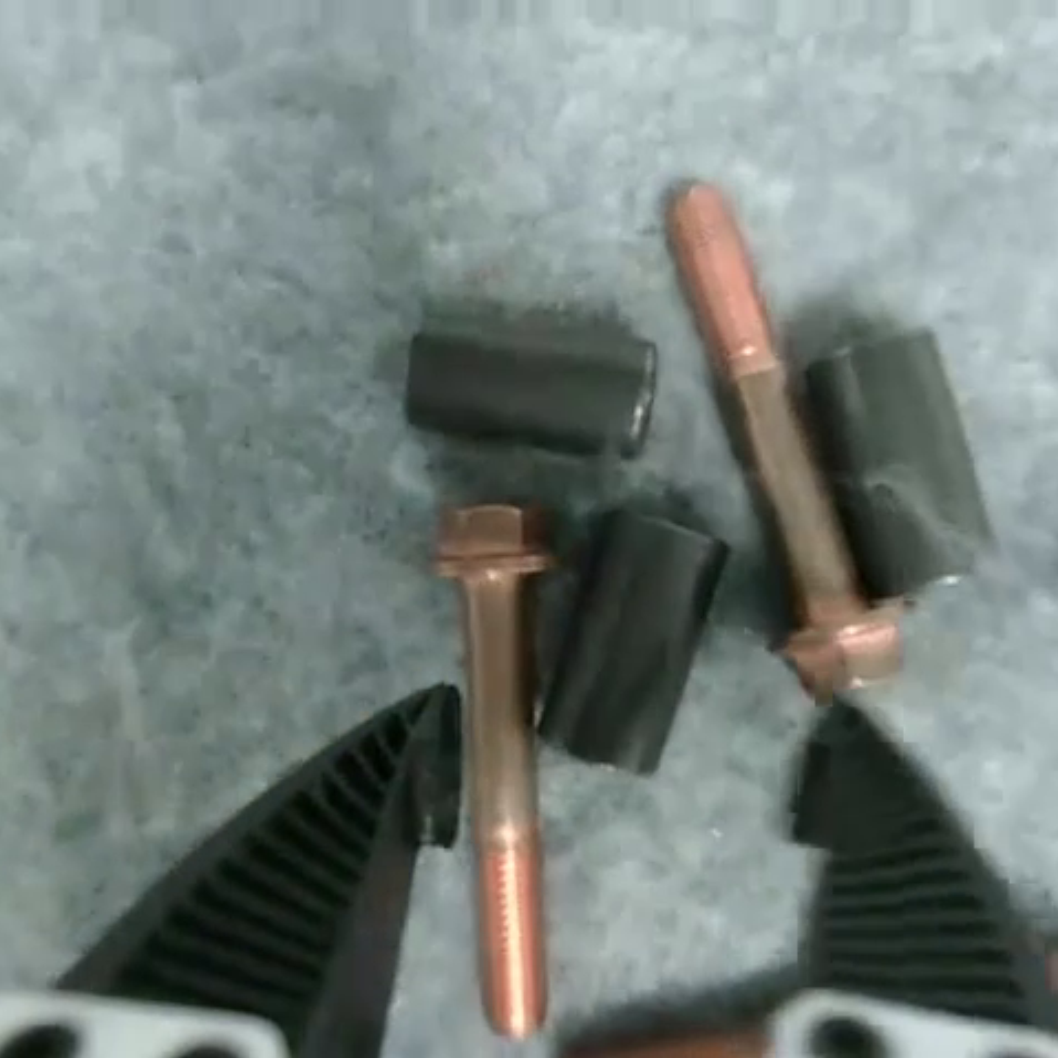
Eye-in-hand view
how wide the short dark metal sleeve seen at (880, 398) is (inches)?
0.7 inches.
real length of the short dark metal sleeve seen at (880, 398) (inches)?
1.3 inches.
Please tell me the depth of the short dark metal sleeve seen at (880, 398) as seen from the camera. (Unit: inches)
5.2 inches.
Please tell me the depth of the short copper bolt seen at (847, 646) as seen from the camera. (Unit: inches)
5.0 inches.
